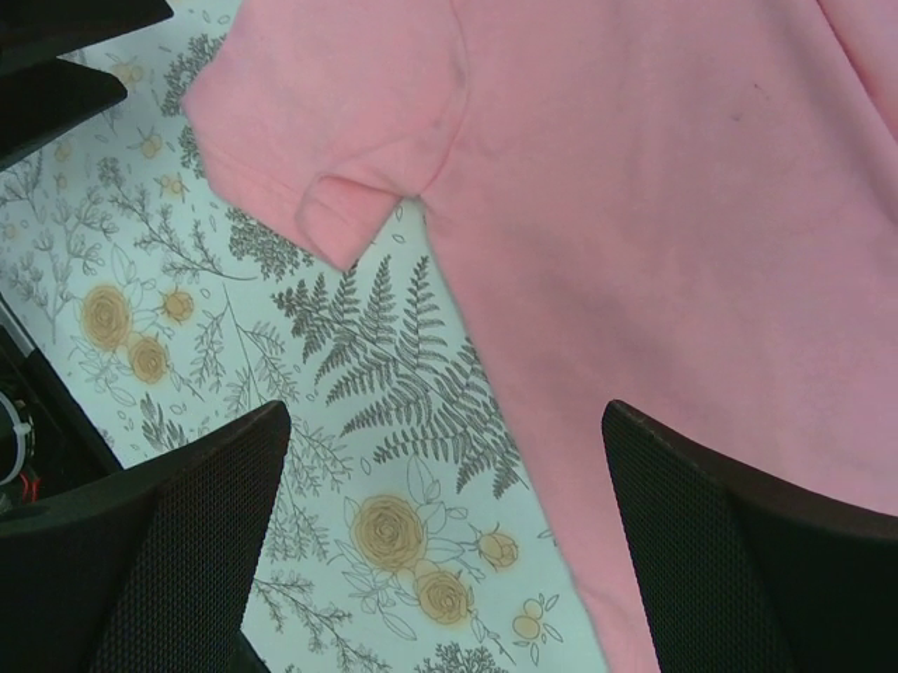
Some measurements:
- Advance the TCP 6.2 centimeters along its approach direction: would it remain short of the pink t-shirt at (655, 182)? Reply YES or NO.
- YES
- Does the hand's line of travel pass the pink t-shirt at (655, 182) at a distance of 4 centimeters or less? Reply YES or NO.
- NO
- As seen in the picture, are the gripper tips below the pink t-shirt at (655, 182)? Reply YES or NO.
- YES
